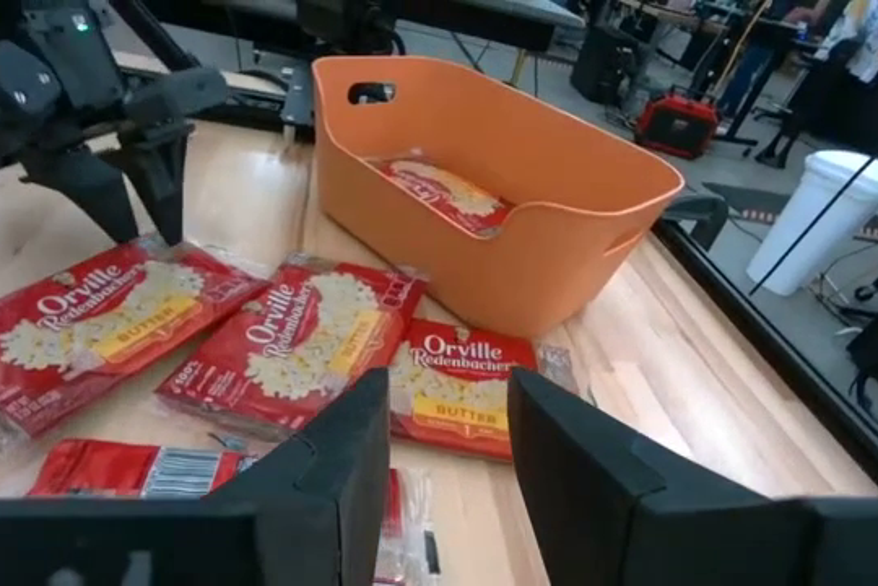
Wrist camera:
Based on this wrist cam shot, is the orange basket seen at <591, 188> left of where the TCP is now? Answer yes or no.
No.
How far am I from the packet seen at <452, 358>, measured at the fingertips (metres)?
0.228 m.
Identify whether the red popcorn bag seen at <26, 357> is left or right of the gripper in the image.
Left.
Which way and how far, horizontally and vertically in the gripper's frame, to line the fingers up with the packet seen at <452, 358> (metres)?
0.019 m to the right; 0.100 m down.
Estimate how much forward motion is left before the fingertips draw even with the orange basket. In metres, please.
0.369 m.
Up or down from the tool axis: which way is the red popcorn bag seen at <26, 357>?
Down.
